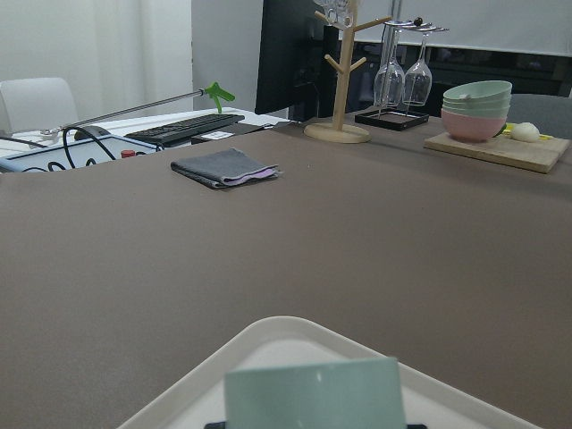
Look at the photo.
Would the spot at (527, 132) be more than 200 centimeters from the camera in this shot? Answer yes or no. no
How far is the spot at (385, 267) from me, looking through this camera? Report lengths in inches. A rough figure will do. 16 inches
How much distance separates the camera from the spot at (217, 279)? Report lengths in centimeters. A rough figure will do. 37 centimeters
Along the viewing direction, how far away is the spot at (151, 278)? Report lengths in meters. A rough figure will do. 0.36 meters
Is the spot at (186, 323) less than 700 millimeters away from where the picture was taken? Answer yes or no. yes
